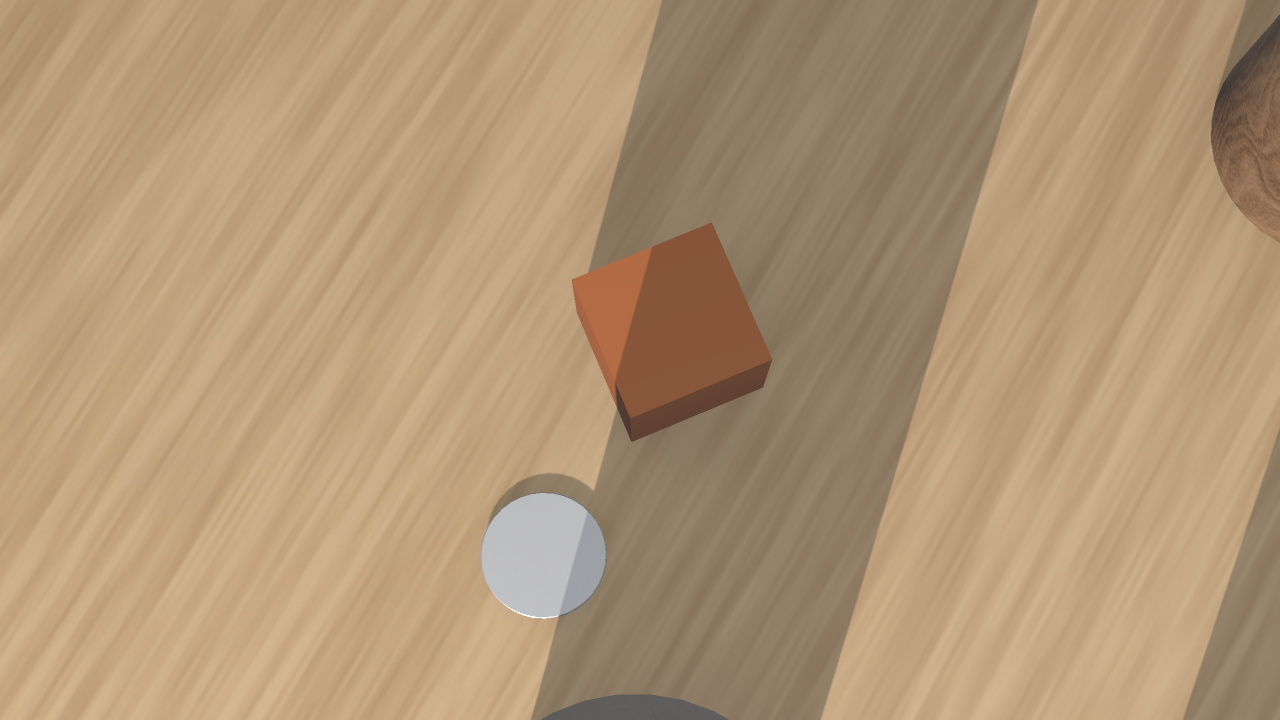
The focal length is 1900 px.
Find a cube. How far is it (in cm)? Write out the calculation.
Position in the image: (671, 331)
Endpoints: (598, 362), (745, 300)
Apparent size = √((745 − 598)² + (362 − 300)²) = 160 px
True size ≈ 3.1 cm
Distance from the camera = focal length × true size ÷ apparent size = 1900 × 3.1 ÷ 160 = 36.8 cm
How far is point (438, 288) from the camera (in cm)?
39.9
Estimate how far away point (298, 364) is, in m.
0.40
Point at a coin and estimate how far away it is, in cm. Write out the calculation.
Position in the image: (543, 555)
Endpoints: (499, 600), (588, 511)
Apparent size = √((588 − 499)² + (600 − 511)²) = 126 px
True size ≈ 2.5 cm
Distance from the camera = focal length × true size ÷ apparent size = 1900 × 2.5 ÷ 126 = 37.7 cm
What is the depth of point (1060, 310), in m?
0.40
